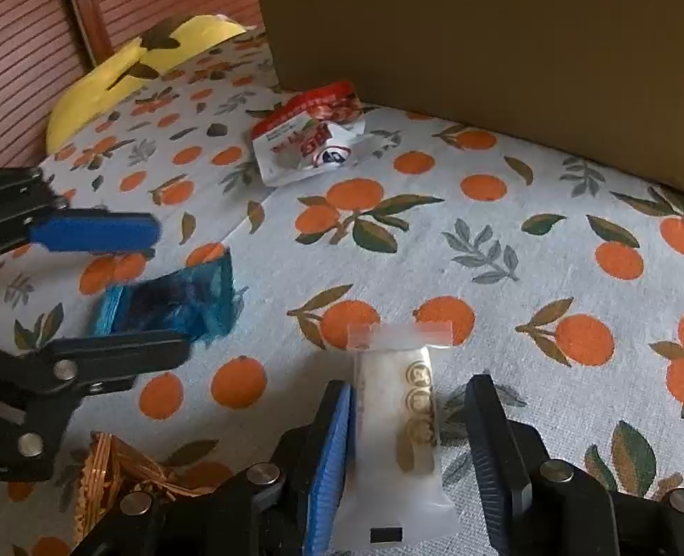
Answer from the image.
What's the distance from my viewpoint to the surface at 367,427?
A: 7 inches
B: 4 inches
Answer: B
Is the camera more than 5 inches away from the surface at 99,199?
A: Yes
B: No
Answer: A
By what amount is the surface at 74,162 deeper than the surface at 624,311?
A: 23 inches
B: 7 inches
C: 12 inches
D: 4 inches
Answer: B
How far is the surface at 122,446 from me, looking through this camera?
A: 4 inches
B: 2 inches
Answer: A
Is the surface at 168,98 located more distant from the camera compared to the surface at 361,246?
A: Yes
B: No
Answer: A
